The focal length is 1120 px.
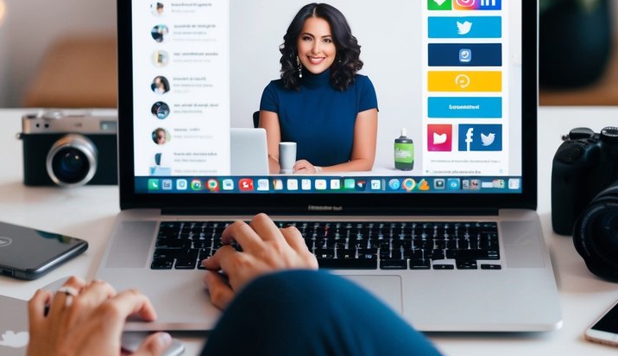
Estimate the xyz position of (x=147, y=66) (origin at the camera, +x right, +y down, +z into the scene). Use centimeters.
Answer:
(-18, -12, 123)

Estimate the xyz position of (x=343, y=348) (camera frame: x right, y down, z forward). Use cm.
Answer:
(3, 13, 88)

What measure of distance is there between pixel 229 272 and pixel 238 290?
0.38 feet

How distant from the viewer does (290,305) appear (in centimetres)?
88

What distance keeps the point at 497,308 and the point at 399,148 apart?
0.80ft

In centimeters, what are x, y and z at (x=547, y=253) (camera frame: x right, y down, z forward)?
(25, 8, 119)

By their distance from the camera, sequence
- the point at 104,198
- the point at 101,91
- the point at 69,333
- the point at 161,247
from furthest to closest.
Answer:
the point at 101,91 → the point at 104,198 → the point at 161,247 → the point at 69,333

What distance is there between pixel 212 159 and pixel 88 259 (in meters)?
0.17

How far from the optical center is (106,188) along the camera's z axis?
143cm

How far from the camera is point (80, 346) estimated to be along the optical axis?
95 centimetres

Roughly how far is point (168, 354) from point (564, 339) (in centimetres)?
36

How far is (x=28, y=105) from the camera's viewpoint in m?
2.91

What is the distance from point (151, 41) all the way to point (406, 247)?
359mm

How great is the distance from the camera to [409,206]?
1.25 meters

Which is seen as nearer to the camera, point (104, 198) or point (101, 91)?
point (104, 198)

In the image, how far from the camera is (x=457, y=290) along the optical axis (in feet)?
3.59

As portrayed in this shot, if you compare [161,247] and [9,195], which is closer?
[161,247]

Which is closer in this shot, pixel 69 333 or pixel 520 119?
pixel 69 333

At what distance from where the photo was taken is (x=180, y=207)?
1261mm

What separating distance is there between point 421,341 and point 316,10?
0.45 m

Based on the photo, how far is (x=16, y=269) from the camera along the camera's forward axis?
1.17 meters

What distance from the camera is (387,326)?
2.96 ft

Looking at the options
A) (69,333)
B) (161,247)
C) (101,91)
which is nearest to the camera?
(69,333)
